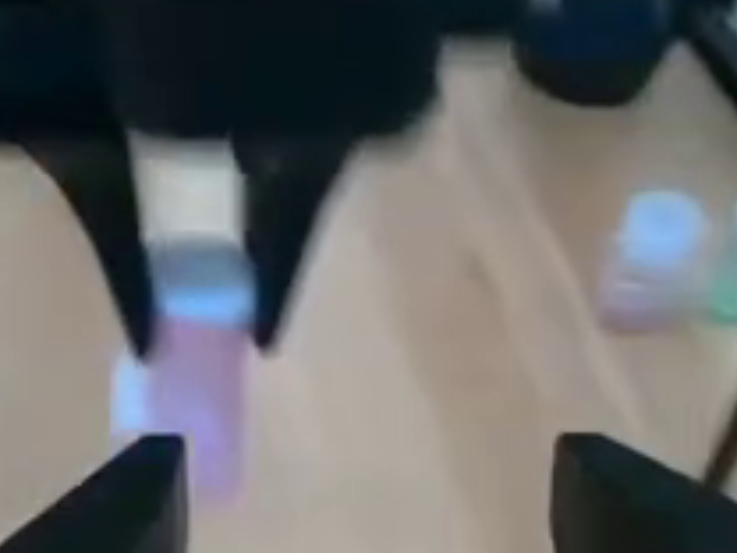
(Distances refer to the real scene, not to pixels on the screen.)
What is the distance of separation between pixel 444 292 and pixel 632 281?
8.7 cm

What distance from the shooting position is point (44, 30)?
0.662 feet

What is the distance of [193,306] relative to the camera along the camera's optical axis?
0.251 m

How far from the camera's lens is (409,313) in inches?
21.41

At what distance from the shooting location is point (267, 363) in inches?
20.19

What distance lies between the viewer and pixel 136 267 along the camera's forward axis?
24.5 cm

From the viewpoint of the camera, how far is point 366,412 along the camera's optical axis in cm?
50.0

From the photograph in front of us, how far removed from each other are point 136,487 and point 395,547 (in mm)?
376

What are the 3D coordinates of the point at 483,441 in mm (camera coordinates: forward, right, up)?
(497, 48, -71)

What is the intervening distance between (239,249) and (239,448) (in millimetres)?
54

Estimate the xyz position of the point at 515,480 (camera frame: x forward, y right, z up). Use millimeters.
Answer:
(484, 61, -86)

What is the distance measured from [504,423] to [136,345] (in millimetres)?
275

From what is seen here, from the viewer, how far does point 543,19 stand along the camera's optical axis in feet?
0.721

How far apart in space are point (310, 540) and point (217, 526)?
37mm

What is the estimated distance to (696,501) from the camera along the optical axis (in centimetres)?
9.3

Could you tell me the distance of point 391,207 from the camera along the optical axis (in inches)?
23.39

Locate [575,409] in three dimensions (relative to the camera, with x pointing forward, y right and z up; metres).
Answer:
(0.514, 0.091, -0.059)

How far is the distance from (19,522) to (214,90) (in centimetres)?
32.6
